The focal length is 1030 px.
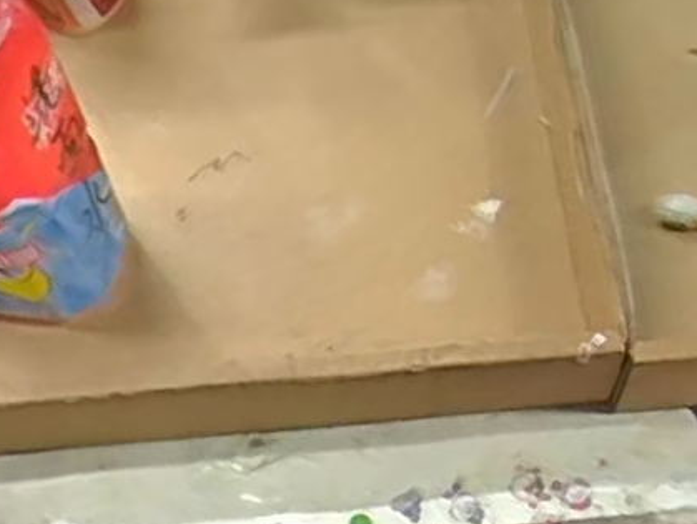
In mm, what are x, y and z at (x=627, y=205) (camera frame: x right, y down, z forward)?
(151, -31, 549)

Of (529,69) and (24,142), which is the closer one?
(24,142)

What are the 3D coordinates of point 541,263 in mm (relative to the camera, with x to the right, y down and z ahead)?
(102, 1, 540)

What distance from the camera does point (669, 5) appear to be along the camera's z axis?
63.4 centimetres

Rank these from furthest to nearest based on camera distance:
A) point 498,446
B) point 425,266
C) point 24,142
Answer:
point 425,266 > point 498,446 > point 24,142

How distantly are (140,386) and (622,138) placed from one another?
0.946ft

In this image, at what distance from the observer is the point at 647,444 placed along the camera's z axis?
0.49m

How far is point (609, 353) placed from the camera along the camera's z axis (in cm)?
45.1

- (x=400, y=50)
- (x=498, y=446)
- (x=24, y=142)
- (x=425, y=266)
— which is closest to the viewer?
(x=24, y=142)

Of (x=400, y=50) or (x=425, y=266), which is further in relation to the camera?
(x=400, y=50)

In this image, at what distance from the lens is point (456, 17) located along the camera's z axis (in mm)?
638

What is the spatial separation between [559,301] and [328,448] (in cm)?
14.1

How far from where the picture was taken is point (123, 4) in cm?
65.2

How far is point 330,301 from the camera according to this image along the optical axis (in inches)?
21.02

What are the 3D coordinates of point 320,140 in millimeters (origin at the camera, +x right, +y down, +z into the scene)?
(-16, -69, 594)

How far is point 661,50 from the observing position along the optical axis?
0.61 metres

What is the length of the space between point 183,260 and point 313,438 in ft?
0.41

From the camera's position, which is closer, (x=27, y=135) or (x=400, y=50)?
(x=27, y=135)

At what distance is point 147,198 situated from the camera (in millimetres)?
580

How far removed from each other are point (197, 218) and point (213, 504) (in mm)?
164

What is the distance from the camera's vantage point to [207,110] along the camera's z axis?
61.0cm

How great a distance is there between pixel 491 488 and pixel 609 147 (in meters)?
0.20

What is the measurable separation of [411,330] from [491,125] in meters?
0.14
